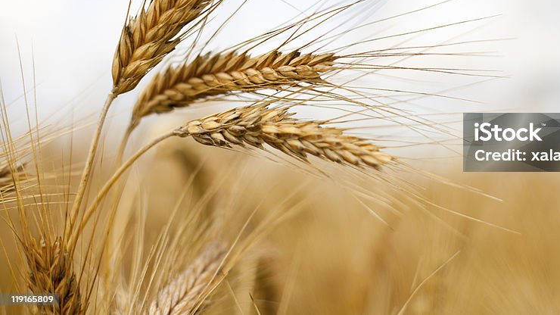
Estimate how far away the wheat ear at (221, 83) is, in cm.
66.3
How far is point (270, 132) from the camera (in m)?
0.65
